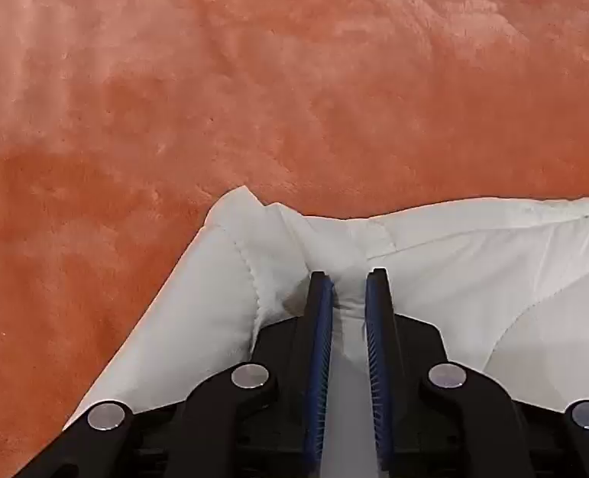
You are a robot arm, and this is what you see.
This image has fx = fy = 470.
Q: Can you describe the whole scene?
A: A piece of white fabric with visible seams and wrinkles lies on a plush, orange-brown cloth. Two black gripper fingers with bluish inner faces reach in from the bottom of the view, over the white fabric. Round grey fasteners are visible on the gripper's black parts.
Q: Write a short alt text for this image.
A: Black gripper fingers at a white stitched fabric item on an orange cloth.
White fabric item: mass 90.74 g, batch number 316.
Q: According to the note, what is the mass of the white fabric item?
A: 90.74 g
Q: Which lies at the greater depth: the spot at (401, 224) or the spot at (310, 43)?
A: spot at (310, 43)
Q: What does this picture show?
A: A black gripper with two fingers is positioned over white stitched fabric that lies on a soft orange cloth.
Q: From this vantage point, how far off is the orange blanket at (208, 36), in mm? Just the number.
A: 172
